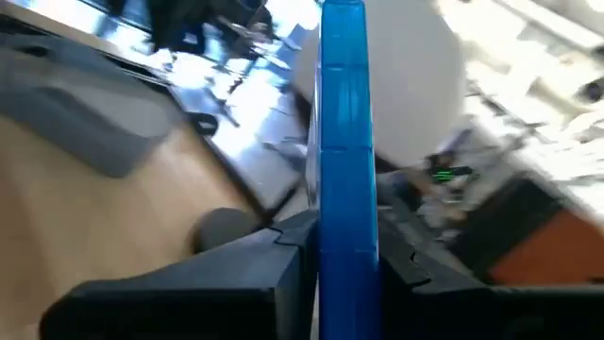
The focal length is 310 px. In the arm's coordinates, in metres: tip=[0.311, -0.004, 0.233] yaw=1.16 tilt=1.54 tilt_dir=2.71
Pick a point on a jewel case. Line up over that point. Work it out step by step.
Jewel case: at (342, 142)
Where the gripper would land: below the picture
Error right in the picture ≈ -0.022 m
Error up in the picture ≈ -0.018 m (measured in the arm's xy plane; from this camera angle, the point appears above the landing spot)
Picture right, in the arm's axes = (cos(yaw), sin(yaw)) = (cos(1.16), sin(1.16)) = (0.399, 0.917)
Picture up, in the arm's axes = (-sin(yaw), cos(yaw)) = (-0.917, 0.399)
Move = error right × picture right + error up × picture up = -0.022 × (0.399, 0.917) + (-0.018) × (-0.917, 0.399) = (0.008, -0.027) m
New position = tip + move = (0.311, -0.004) + (0.008, -0.027) = (0.319, -0.031) m
Length of the move = √(0.008² + (-0.027)²) = 0.028 m
Lined up before moving (within 0.02 m)? 0.028 ≥ 0.02, so no
